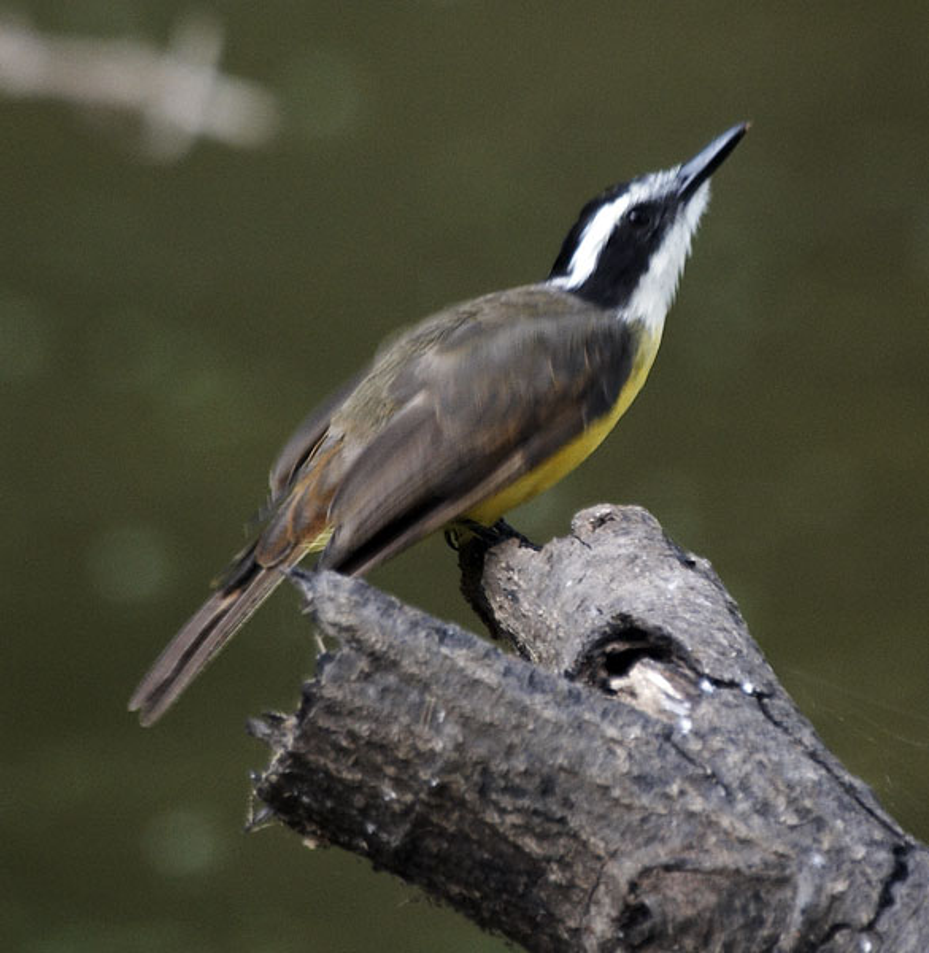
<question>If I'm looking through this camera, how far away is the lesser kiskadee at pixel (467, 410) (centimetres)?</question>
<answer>about 45.4 centimetres</answer>
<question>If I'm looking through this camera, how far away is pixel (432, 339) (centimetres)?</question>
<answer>about 47.5 centimetres</answer>
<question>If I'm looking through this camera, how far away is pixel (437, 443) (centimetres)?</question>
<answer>about 44.7 centimetres</answer>
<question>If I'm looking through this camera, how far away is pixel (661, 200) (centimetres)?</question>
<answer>about 49.6 centimetres</answer>
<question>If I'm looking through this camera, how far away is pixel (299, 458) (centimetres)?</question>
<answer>about 47.6 centimetres</answer>
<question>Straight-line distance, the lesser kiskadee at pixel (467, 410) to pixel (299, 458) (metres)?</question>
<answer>about 0.042 metres</answer>
